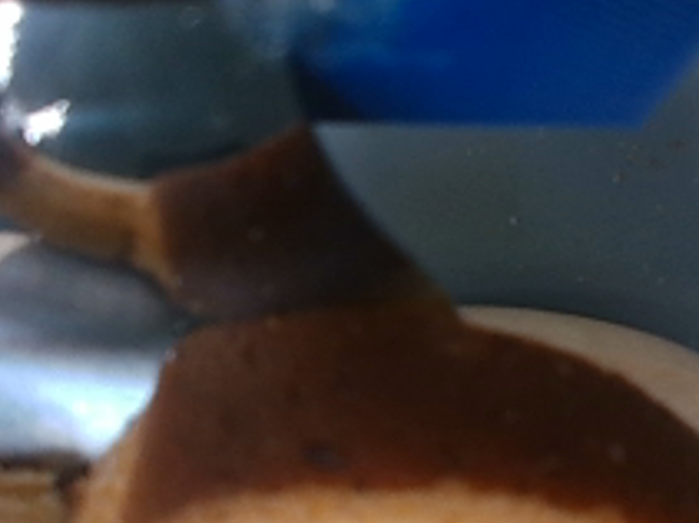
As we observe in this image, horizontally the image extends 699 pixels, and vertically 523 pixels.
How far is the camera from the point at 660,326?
0.511ft

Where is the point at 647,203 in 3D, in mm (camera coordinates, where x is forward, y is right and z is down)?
(146, 43, -8)

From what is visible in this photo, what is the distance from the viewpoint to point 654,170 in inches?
5.67

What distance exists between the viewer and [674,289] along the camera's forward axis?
0.153 metres

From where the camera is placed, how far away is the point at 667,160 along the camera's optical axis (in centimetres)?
14.3

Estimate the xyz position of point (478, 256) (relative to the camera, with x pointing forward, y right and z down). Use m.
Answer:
(0.150, 0.019, -0.001)

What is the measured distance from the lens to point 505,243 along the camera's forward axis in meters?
0.149

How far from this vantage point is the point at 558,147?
14.2 cm

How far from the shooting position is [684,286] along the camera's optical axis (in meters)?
0.153

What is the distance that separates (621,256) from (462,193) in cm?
2.7

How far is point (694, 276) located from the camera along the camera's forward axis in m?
0.152

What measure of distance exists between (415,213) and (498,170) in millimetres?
13

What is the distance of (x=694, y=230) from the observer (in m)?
0.148

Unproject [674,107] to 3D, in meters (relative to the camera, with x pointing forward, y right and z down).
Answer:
(0.140, 0.045, -0.021)
